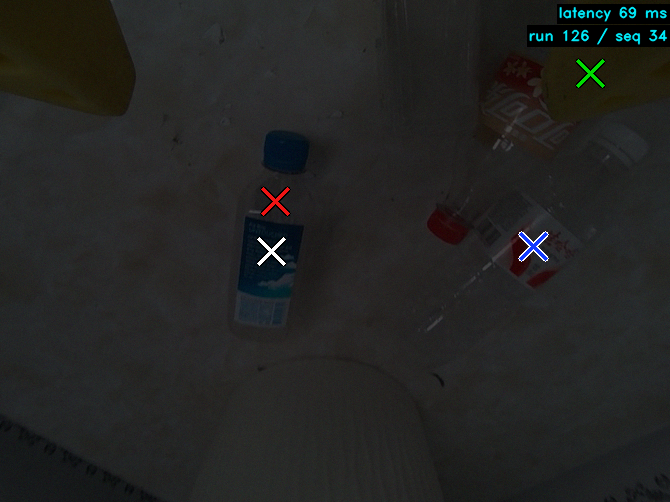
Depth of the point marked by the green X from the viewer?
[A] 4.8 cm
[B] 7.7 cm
[B]
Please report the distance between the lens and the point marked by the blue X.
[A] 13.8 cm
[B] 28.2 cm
[B]
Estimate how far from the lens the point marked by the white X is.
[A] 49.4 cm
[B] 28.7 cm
[B]
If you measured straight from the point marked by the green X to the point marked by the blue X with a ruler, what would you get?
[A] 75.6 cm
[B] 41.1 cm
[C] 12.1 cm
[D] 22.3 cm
[D]
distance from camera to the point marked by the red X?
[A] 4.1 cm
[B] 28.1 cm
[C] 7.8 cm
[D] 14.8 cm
[B]
